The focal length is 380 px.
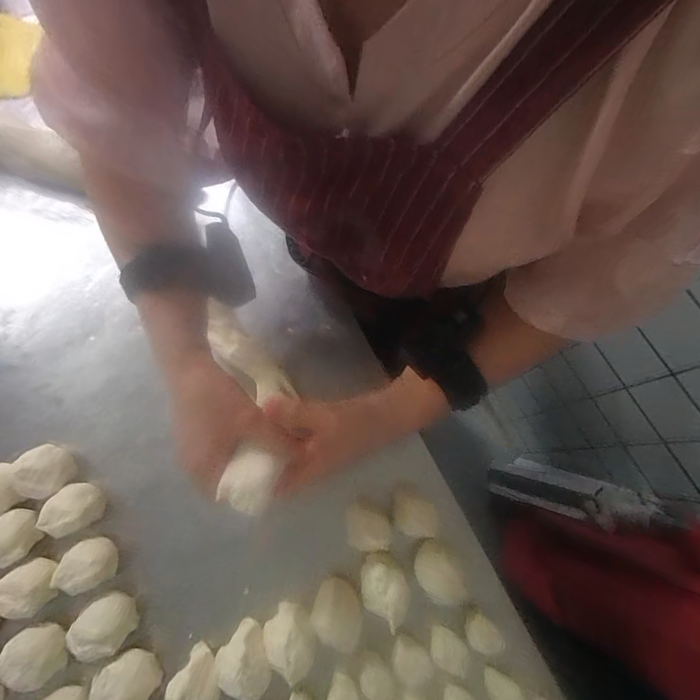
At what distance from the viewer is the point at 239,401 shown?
0.992 feet

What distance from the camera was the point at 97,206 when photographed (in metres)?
0.283

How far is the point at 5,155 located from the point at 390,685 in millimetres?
776

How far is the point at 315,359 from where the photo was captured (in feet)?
1.504

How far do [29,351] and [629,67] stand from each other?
0.603 metres

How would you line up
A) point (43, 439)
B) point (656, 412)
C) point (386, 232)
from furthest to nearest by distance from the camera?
1. point (656, 412)
2. point (43, 439)
3. point (386, 232)

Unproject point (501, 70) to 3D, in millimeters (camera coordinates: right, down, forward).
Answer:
(61, -113, 153)

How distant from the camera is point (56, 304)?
1.600 ft

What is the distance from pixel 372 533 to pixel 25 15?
3.332ft

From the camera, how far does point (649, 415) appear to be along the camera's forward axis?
60.5cm

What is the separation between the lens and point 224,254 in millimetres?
326

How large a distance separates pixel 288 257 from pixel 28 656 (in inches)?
18.98

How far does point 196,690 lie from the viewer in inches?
13.29

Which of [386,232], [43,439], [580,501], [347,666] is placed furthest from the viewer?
[580,501]

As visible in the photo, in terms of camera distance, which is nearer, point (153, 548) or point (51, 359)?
point (153, 548)

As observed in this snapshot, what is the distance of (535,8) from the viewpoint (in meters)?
0.136

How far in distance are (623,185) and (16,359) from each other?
612mm

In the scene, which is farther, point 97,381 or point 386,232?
point 97,381

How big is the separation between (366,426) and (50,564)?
13.97 inches

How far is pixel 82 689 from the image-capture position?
0.358 meters

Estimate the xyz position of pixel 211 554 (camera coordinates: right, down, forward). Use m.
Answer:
(-0.147, 0.218, 0.403)

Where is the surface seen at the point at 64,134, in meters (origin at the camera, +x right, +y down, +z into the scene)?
(-0.197, -0.149, 0.262)

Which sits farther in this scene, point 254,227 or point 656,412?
point 656,412
